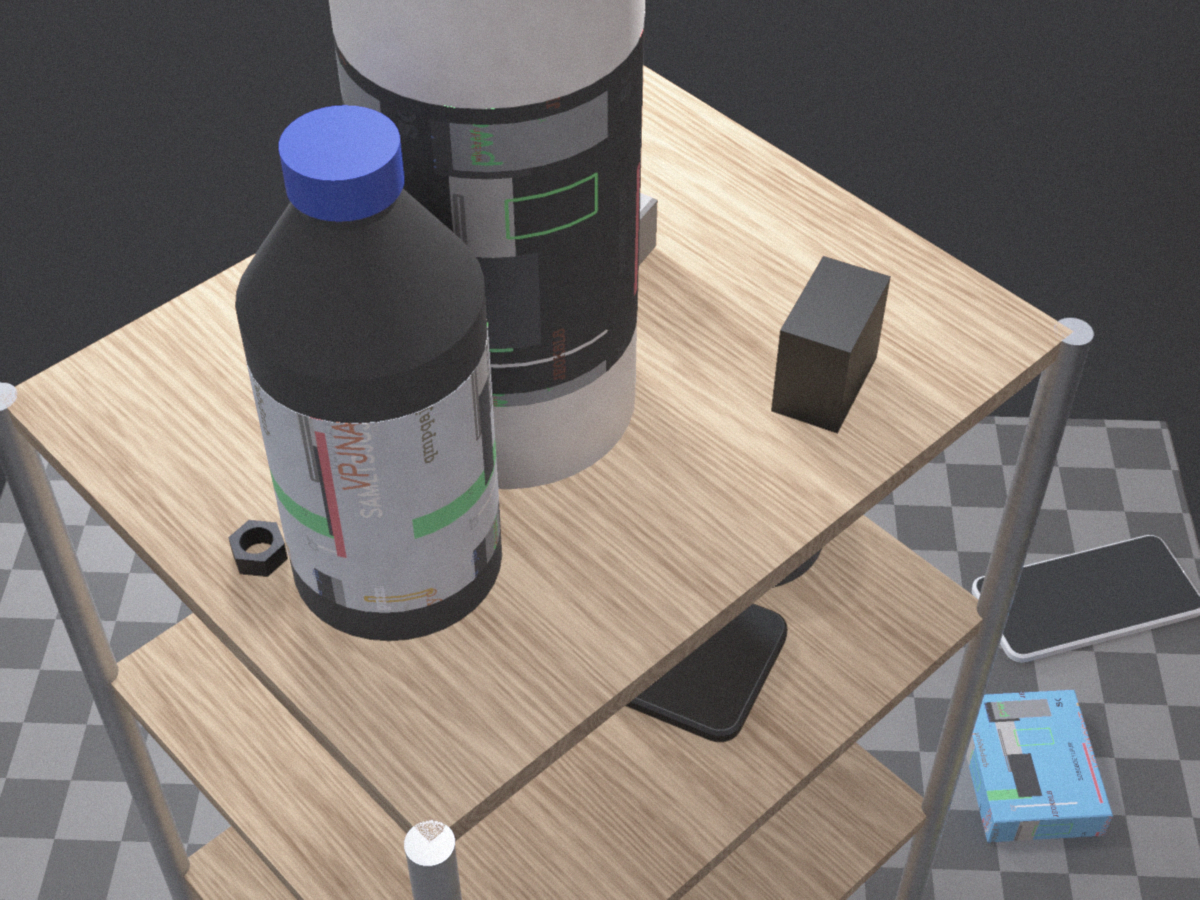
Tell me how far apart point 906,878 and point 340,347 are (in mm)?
592

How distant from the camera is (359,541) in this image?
0.486 meters

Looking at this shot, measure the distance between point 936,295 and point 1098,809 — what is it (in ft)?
1.735

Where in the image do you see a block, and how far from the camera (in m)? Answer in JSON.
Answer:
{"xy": [829, 343], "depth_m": 0.554}

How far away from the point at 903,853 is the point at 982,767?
0.073m

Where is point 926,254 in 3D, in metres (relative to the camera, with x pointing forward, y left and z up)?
(0.643, -0.124, 0.074)

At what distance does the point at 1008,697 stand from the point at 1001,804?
0.263 ft

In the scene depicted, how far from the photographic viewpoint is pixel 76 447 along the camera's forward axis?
0.576 m

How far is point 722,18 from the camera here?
9.909 ft

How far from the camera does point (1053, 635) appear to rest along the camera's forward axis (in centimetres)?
114.8

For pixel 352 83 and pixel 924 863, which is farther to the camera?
pixel 924 863

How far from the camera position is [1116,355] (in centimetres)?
245.0

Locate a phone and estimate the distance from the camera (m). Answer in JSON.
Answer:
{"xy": [1095, 598], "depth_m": 1.169}

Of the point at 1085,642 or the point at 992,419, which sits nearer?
the point at 1085,642

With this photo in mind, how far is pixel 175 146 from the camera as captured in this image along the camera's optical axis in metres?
2.773

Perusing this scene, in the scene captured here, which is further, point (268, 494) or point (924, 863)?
point (924, 863)

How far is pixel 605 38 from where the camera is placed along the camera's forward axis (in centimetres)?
45.0

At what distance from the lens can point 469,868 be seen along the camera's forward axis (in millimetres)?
657

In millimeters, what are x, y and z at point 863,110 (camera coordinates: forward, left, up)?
(2840, -443, 570)
